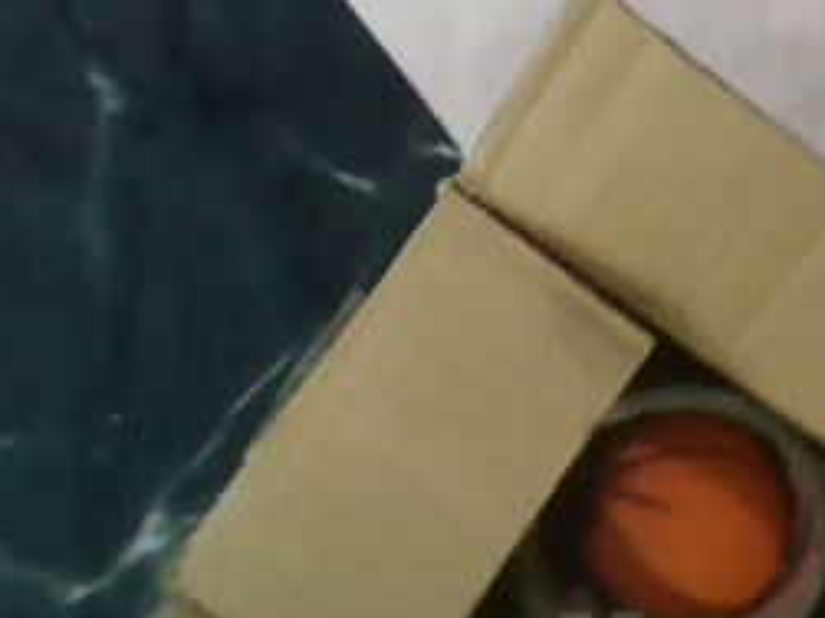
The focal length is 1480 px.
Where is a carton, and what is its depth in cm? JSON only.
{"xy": [642, 225], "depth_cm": 30.9}
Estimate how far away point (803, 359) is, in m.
0.310
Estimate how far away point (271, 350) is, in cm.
45.9
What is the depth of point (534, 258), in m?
0.314
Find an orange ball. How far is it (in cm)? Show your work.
Pixel: (695, 504)
Edges: (589, 519), (790, 519)
Size in pixels = 790 − 589 = 201 px
Real size ≈ 5.5 cm
Depth = focal length × real size ÷ size in pixels = 1480 × 5.5 ÷ 201 = 40.5 cm
